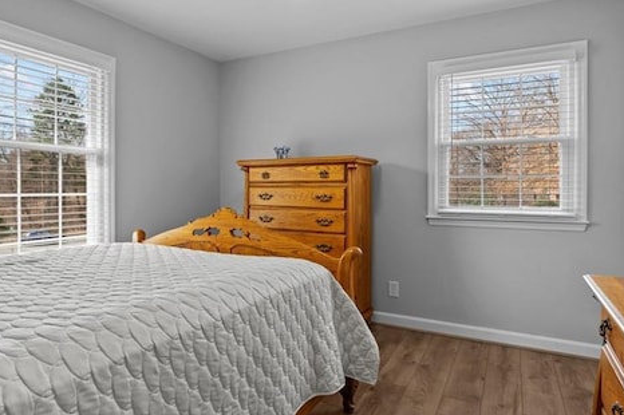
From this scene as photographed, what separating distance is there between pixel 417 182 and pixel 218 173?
207 cm

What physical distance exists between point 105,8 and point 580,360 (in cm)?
420

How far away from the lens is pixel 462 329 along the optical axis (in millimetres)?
3358

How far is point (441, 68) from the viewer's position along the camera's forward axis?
3.35 m

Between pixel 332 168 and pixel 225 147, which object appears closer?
pixel 332 168

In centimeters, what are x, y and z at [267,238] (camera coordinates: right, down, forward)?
(-29, 20, 267)

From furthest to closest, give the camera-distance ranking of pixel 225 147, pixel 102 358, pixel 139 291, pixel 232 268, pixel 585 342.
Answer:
1. pixel 225 147
2. pixel 585 342
3. pixel 232 268
4. pixel 139 291
5. pixel 102 358

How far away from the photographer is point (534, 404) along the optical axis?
7.68ft

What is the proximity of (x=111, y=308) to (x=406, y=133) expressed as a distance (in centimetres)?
285

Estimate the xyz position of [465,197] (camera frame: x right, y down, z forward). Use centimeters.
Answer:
(121, -8, 336)

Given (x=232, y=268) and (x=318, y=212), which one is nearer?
(x=232, y=268)

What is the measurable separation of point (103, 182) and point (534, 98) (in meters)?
3.31

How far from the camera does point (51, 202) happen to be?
287 centimetres

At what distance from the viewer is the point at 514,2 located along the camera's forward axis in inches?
118

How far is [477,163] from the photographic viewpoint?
3.31 m

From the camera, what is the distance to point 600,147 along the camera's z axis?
115 inches

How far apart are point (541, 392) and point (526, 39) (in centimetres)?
238

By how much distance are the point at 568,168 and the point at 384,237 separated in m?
1.43

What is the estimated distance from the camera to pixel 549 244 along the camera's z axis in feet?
10.2

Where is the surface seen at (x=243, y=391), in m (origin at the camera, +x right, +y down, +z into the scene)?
(-0.23, 0.59, 1.37)

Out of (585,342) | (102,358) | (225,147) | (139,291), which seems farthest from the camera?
(225,147)

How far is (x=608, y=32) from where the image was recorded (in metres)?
2.87
